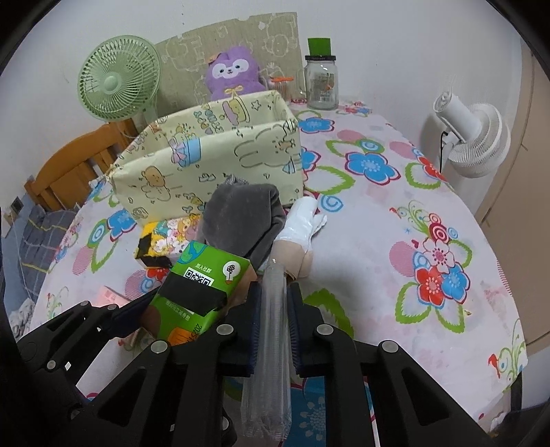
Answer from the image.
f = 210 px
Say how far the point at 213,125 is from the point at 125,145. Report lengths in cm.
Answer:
51.8 cm.
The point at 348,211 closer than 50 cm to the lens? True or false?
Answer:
True.
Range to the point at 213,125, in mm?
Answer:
276 mm.
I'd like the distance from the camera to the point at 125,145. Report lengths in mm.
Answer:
546 mm.
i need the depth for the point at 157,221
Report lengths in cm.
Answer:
21.2 cm.
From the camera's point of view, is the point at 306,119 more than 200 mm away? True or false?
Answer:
True.
